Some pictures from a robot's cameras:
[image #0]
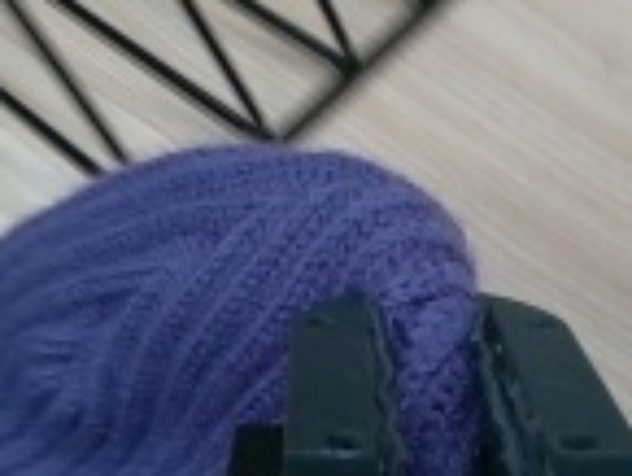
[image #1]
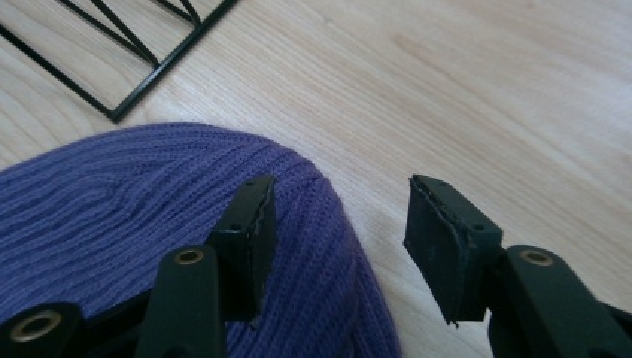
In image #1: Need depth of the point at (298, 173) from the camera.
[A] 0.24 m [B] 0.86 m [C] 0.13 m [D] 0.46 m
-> C
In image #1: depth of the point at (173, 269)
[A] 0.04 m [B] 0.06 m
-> B
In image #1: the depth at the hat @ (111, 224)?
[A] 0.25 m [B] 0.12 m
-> B
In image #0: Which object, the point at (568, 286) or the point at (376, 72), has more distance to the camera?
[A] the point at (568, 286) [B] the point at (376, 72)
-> B
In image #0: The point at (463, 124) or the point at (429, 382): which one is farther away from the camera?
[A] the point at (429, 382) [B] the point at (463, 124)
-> B
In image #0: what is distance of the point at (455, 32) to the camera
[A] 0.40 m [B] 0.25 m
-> B
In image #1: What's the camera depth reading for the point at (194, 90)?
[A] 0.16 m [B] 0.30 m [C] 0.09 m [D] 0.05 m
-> A
